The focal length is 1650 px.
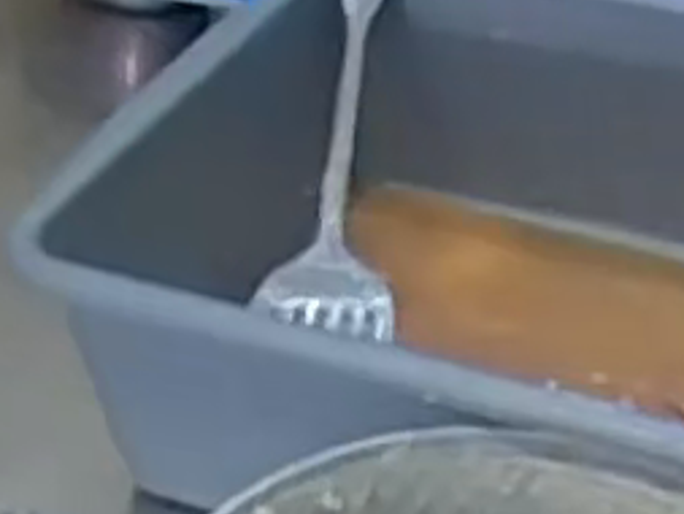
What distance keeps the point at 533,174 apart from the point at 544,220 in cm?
2.9

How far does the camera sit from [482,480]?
0.603 metres

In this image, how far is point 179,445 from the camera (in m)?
0.708

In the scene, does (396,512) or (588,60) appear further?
(588,60)

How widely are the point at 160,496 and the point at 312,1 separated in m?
0.244

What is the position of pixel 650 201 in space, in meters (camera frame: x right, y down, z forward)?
(0.164, -0.029, 0.869)

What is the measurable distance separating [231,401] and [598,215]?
0.299 m

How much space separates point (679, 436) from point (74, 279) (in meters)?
0.244

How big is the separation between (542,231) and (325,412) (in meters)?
0.297

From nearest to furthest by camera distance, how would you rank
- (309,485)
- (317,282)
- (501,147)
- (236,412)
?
(309,485) < (236,412) < (317,282) < (501,147)

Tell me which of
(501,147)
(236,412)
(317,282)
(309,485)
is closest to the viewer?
(309,485)

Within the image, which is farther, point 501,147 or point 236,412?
point 501,147

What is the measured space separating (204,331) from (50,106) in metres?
0.621

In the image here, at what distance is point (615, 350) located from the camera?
2.668 feet

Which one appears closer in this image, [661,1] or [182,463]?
[182,463]

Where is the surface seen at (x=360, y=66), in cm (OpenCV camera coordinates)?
(1.0, -9.9, 85.8)

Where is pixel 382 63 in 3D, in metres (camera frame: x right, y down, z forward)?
(0.022, -0.103, 0.880)

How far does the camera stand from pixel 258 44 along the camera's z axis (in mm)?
770

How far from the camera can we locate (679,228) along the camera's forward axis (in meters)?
0.870

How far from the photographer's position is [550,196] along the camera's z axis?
891mm

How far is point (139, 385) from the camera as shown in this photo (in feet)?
2.269

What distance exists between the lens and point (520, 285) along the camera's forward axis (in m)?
0.866

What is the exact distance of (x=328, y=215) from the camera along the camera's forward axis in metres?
0.839
